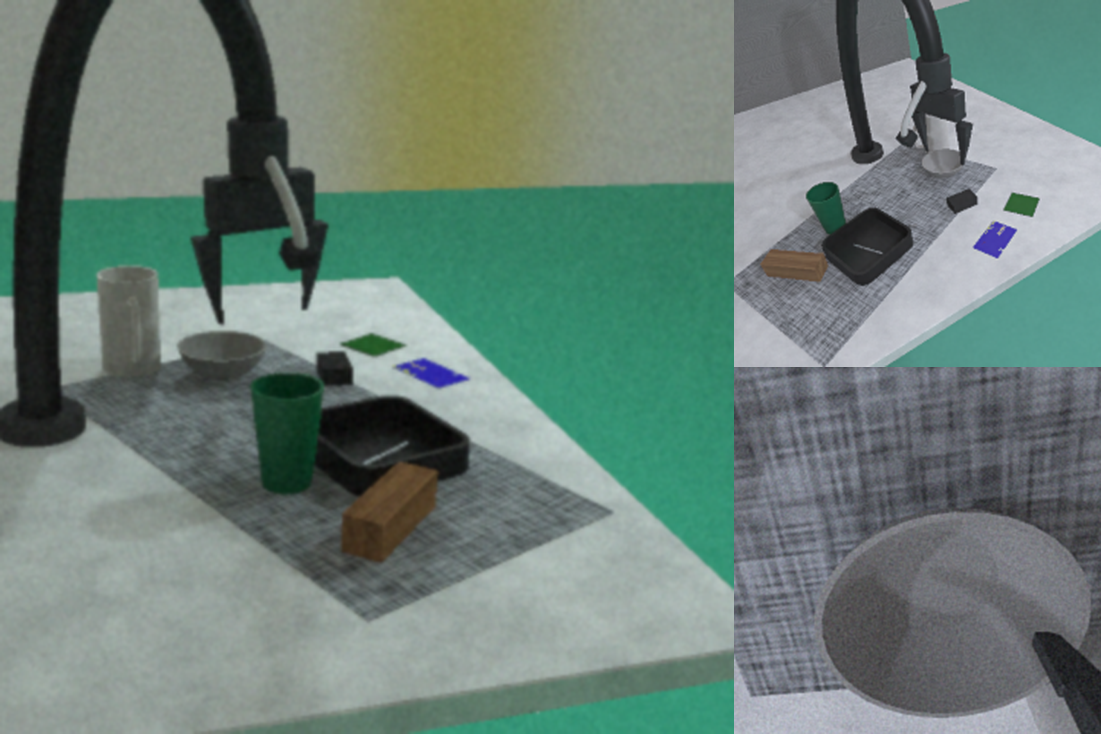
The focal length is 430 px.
The bowl @ (949, 611) is at a depth of 0.211 metres.
The distance from the camera to the surface at (1062, 426) is 0.172 metres.
Relative to the camera, the surface at (962, 622) sits at a depth of 0.215 metres.
Between the surface at (951, 423) and the surface at (911, 726), the more distant from the lens is the surface at (911, 726).
Between the surface at (951, 423) and the bowl @ (949, 611), the distance is 0.089 metres.
The actual distance between the surface at (1038, 496) and the surface at (1062, 426) is close to 0.029 metres.
